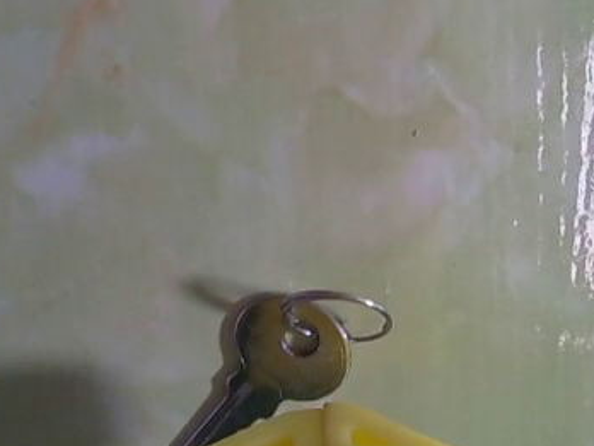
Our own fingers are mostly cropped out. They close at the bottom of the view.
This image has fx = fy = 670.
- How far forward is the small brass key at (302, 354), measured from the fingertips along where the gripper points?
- 1.8 cm.
